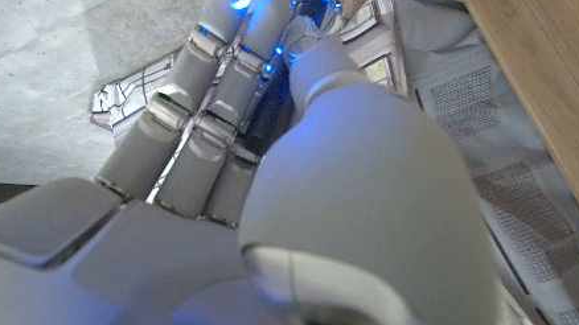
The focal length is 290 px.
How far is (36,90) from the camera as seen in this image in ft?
2.11

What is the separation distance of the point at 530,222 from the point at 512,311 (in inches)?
5.47

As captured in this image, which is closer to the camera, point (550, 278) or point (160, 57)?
point (550, 278)

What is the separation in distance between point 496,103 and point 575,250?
25.2 centimetres

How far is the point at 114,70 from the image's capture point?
699mm

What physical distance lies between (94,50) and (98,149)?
0.60 meters

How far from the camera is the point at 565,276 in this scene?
540 mm

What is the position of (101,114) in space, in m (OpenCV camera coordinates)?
(-0.525, -0.124, 0.740)

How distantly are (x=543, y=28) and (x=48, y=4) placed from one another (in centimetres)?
82.0

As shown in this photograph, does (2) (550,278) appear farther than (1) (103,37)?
No

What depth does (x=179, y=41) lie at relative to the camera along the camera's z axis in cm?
70.0

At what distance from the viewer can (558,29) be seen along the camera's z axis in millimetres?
482

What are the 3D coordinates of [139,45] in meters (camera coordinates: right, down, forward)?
(-0.365, -0.263, 0.656)

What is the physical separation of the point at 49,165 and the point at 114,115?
0.62m

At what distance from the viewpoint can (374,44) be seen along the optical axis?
2.012 feet

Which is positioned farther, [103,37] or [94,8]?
[103,37]

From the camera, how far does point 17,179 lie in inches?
40.71

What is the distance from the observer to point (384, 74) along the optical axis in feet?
1.97

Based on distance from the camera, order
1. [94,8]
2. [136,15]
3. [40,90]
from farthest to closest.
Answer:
1. [40,90]
2. [136,15]
3. [94,8]

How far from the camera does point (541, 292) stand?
53.1 cm

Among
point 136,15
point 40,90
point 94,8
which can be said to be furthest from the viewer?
point 40,90

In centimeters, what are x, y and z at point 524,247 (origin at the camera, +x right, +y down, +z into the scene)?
(36.9, 12.5, 54.6)

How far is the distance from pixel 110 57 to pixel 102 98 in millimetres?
135
